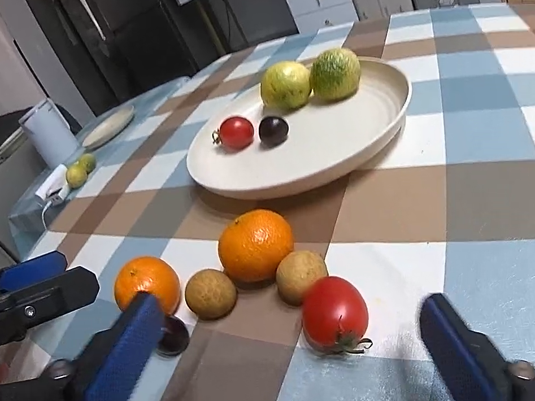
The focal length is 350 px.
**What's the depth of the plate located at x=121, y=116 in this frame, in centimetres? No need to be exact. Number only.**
100

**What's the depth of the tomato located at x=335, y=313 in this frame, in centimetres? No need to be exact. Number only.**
14

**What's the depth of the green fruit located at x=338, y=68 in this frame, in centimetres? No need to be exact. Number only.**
30

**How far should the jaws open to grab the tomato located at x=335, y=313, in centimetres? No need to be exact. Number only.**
3

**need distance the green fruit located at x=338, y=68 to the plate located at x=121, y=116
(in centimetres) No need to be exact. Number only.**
93

